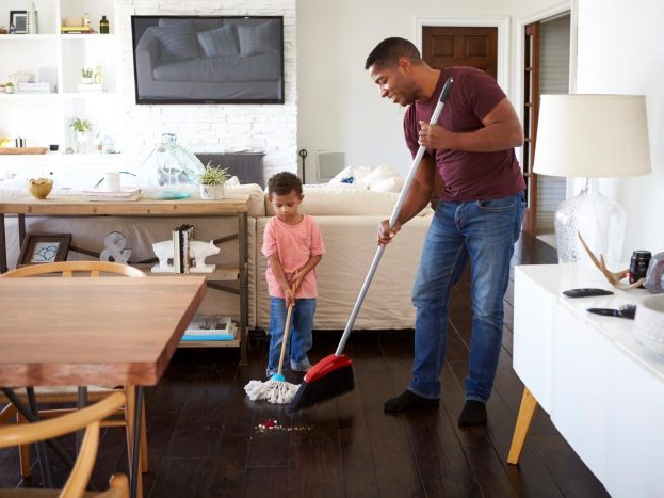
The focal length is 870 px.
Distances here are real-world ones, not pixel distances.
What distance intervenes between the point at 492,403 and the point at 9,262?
245 cm

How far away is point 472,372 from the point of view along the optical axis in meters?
3.29

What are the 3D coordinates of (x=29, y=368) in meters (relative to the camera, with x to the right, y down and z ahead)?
(-0.57, 0.23, 1.64)

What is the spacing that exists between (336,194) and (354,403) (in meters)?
1.27

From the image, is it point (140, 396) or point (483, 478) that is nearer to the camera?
point (140, 396)

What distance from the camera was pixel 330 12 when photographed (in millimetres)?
8681

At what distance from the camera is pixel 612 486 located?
2.04 m

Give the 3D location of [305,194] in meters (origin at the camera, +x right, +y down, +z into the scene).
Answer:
(-0.14, -0.28, 4.45)

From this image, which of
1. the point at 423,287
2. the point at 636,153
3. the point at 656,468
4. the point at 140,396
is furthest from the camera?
the point at 423,287

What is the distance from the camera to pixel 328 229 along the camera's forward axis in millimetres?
4356

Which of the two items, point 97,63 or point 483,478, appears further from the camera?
point 97,63

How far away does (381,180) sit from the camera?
505cm

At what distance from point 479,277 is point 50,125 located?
6474 mm

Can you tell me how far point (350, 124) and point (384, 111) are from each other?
0.37 metres

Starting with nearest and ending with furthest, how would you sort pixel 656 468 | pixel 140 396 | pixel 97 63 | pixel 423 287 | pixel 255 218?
pixel 656 468 < pixel 140 396 < pixel 423 287 < pixel 255 218 < pixel 97 63

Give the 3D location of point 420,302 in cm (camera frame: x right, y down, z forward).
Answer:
(34, 20, 333)

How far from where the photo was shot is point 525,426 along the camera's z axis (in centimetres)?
286

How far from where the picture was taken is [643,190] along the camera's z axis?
3089mm

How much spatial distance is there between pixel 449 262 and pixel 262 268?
139cm

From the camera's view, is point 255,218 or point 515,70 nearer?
point 255,218

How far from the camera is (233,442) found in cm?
315

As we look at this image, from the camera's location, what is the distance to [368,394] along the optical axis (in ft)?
12.1

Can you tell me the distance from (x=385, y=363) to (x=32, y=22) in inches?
226
